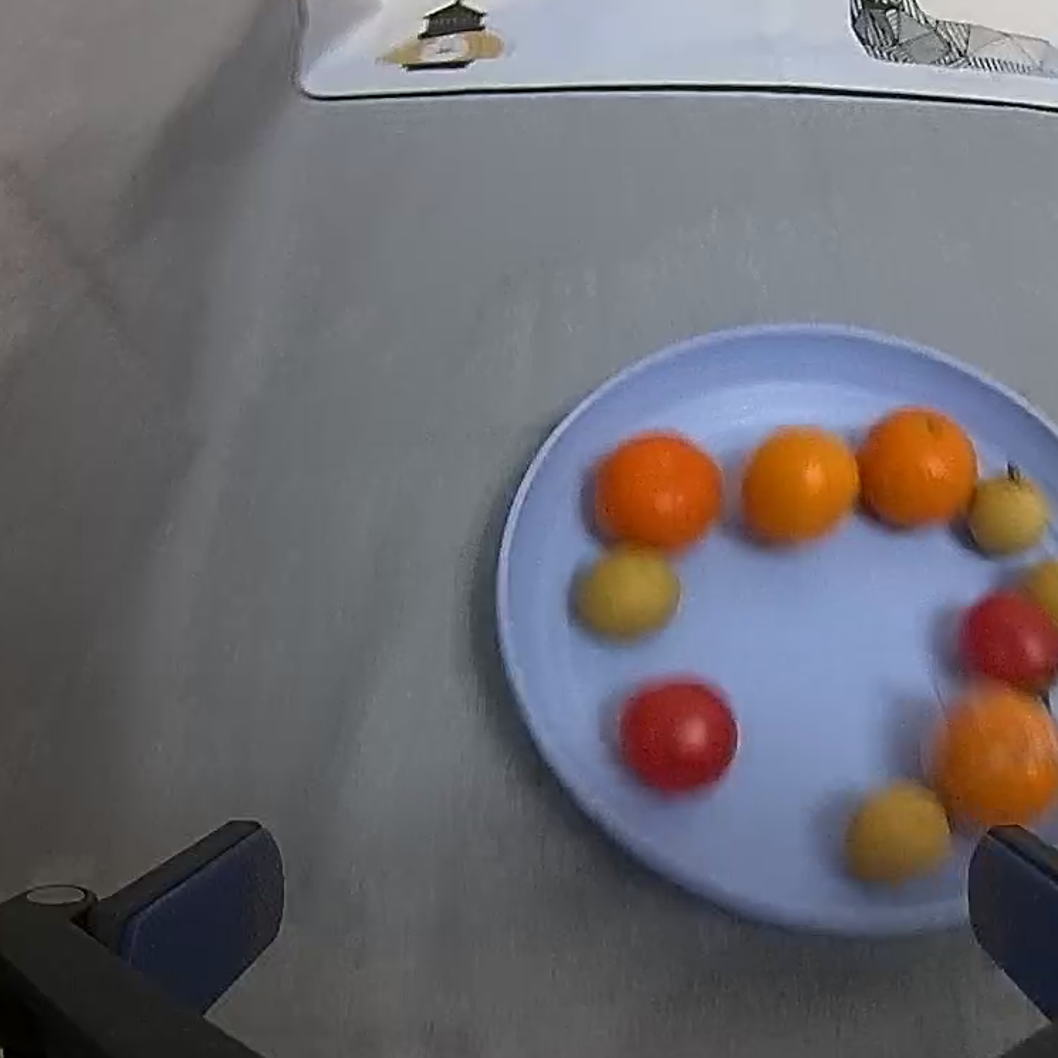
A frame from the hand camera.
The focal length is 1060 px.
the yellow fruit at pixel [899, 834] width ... 29 mm
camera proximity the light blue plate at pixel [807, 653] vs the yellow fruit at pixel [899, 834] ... the yellow fruit
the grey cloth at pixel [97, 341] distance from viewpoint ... 273 mm
